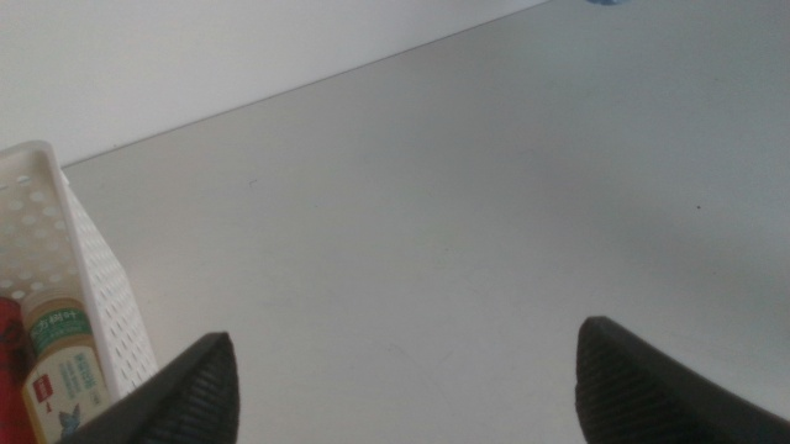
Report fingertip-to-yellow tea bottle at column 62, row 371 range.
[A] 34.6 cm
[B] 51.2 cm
A
